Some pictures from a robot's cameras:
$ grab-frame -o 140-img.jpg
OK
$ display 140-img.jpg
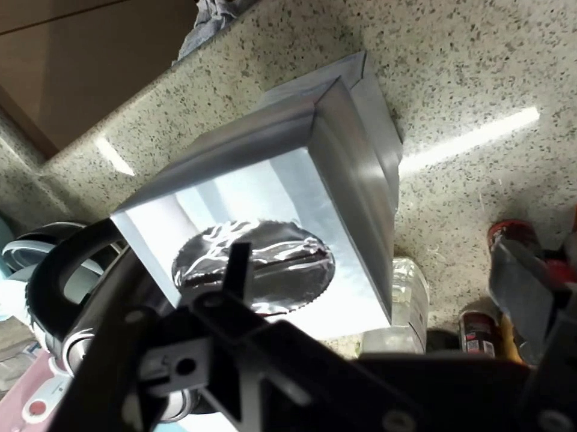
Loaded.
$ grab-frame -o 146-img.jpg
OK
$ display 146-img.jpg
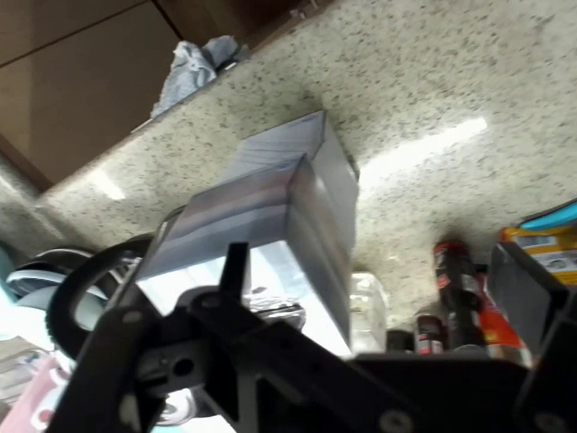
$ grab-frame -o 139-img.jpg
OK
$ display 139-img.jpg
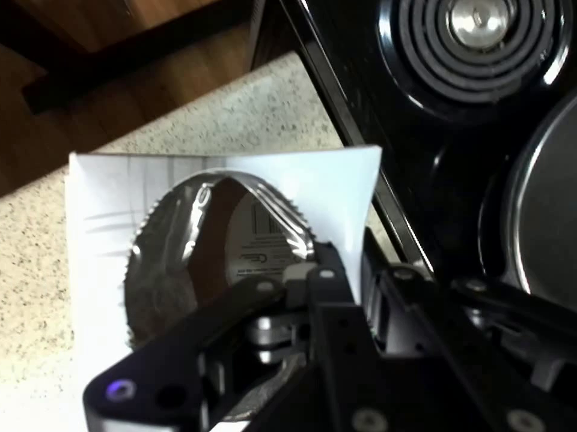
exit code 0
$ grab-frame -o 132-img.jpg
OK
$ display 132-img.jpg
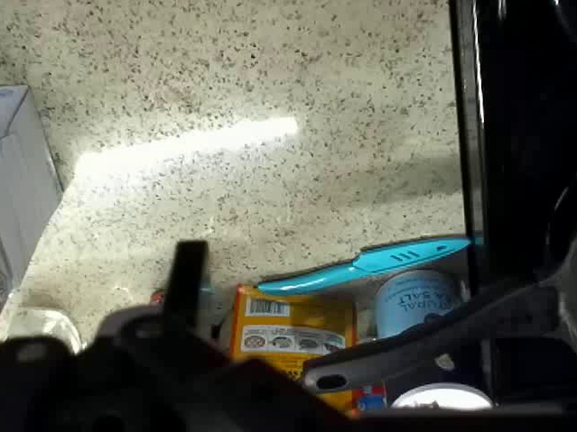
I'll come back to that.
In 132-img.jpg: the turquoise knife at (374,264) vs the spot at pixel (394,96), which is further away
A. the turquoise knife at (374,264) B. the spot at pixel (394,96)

A

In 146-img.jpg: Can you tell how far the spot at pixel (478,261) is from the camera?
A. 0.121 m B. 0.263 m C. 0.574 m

C

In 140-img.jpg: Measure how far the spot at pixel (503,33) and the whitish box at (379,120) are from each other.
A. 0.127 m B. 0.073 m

A

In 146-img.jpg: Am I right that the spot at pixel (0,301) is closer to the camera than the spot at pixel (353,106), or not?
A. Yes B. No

B

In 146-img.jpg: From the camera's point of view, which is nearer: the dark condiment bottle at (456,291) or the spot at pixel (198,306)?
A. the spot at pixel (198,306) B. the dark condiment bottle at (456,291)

A

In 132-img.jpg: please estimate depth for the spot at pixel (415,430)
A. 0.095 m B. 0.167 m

A

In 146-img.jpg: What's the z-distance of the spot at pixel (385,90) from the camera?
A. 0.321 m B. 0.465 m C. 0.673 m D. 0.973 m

B

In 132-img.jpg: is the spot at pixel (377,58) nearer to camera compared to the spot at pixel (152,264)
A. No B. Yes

B

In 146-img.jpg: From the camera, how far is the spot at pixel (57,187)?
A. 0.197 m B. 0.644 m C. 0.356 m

B

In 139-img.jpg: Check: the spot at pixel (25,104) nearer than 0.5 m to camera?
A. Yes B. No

B

